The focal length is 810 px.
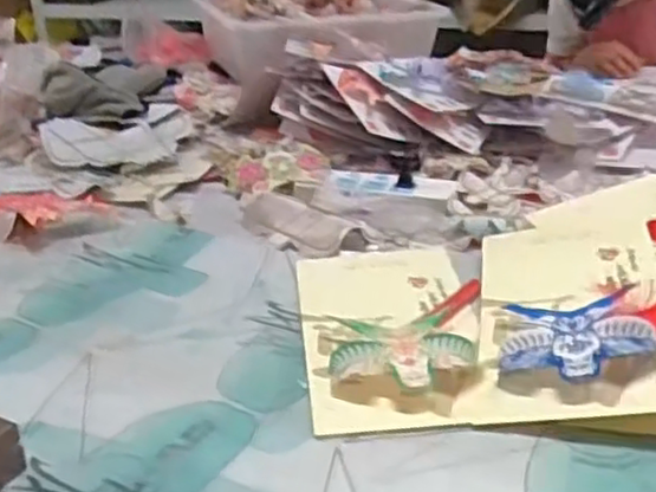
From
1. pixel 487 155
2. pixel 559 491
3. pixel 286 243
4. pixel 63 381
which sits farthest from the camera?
pixel 487 155

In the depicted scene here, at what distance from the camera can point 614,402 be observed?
63.1 centimetres

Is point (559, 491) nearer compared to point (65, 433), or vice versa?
point (559, 491)

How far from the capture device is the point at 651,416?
63.0 centimetres

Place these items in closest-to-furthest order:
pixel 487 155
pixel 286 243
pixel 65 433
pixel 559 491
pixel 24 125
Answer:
pixel 559 491 < pixel 65 433 < pixel 286 243 < pixel 487 155 < pixel 24 125

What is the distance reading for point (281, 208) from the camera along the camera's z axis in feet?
3.510

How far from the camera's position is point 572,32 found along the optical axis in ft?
6.226

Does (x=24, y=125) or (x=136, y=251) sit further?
(x=24, y=125)

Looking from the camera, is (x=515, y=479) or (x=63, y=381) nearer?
(x=515, y=479)

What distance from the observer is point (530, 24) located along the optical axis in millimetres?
2674

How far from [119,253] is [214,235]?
11.8cm

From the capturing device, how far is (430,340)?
0.738 metres

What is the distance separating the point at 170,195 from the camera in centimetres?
116.4

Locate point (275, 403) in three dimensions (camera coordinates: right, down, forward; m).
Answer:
(-0.044, 0.134, 0.687)

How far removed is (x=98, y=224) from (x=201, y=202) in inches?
5.66

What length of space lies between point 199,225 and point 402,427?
0.493 meters

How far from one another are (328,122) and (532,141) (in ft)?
1.019

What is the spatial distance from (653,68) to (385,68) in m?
0.802

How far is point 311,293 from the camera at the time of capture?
86.9cm

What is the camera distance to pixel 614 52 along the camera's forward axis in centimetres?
171.5

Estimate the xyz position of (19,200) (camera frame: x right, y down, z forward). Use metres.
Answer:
(-0.418, -0.062, 1.097)

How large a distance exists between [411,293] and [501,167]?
0.333 m

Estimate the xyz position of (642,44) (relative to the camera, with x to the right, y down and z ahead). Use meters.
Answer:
(0.696, -0.446, 1.770)
